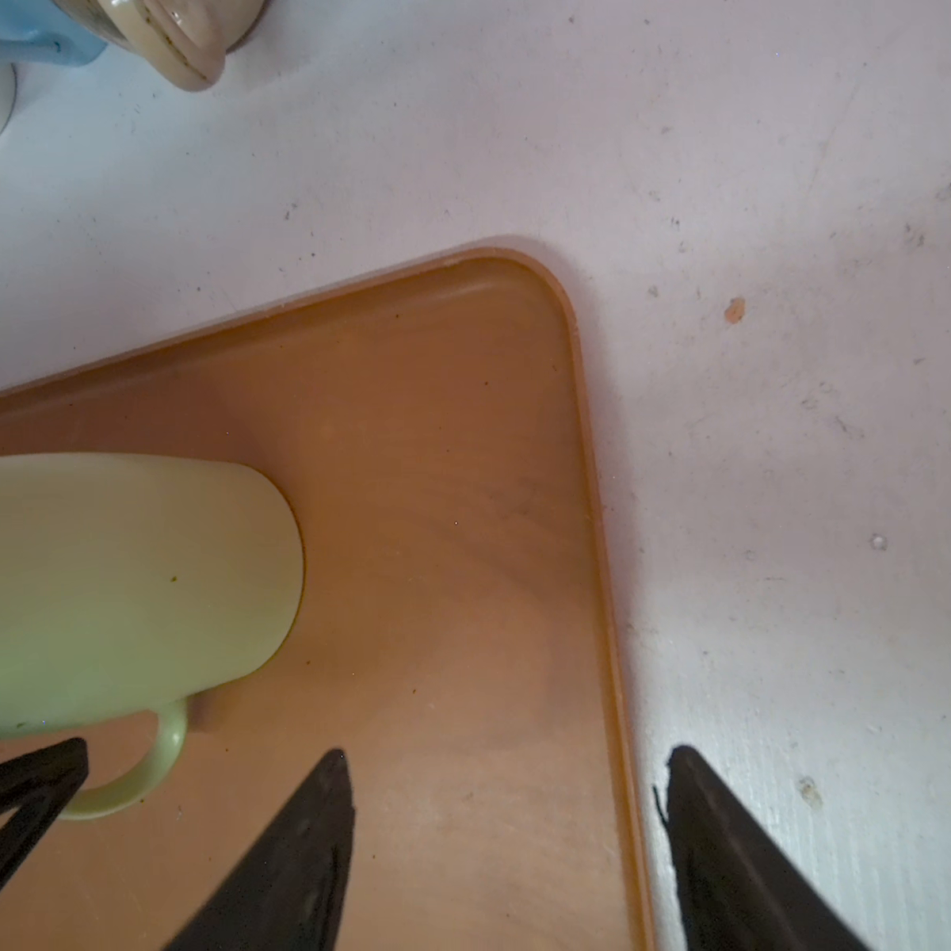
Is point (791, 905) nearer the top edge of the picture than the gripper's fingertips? no
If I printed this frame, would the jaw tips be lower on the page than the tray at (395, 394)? yes
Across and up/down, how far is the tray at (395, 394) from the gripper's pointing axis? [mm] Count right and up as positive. [-44, 22]
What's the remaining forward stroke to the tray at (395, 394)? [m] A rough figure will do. 0.14
